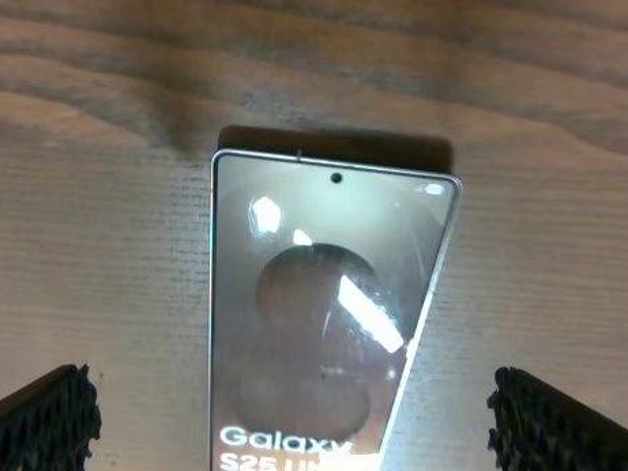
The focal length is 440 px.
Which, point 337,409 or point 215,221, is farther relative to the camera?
point 337,409

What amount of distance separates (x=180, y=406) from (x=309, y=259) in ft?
0.327

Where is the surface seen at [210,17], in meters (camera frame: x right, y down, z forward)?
(-0.029, -0.062, 0.124)

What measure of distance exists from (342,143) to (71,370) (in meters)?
0.097

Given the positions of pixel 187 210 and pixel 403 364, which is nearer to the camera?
pixel 187 210

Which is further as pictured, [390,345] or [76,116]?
[390,345]

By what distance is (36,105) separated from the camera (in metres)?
0.134

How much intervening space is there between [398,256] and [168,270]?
8.3 centimetres

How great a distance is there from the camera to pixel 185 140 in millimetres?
140

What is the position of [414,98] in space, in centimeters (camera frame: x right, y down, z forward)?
(3.1, -4.2, 13.5)

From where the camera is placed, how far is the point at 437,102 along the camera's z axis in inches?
5.36

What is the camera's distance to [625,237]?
6.23 inches

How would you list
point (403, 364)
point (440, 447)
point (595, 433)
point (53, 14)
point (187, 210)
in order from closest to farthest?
point (595, 433), point (53, 14), point (187, 210), point (403, 364), point (440, 447)

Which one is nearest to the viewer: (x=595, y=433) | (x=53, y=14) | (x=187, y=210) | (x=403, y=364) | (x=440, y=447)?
(x=595, y=433)

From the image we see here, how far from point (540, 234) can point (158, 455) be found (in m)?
0.196

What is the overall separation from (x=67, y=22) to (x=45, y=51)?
1.1 cm

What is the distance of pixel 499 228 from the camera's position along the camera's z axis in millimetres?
156

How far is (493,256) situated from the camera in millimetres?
161

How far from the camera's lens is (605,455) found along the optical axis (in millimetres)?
69

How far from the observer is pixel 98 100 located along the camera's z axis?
0.438 ft

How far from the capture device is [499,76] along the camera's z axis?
13.3cm

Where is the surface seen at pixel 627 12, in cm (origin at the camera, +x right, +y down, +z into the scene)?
(8.8, -6.2, 12.5)
